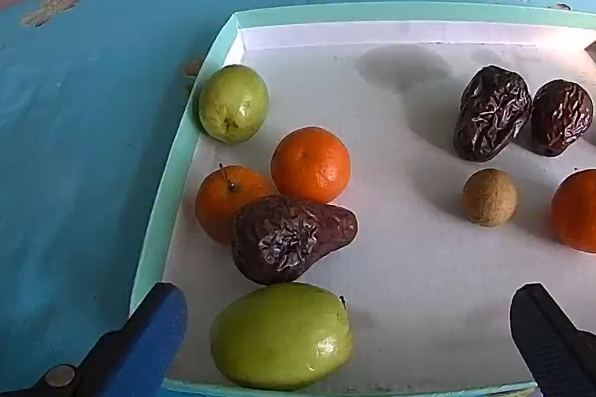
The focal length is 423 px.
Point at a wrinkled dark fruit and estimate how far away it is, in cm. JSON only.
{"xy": [289, 238], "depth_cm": 14.9}
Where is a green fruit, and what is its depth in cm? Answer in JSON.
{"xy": [280, 334], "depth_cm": 12.7}
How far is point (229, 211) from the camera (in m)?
0.169
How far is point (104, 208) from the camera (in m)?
0.204
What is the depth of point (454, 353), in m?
0.153
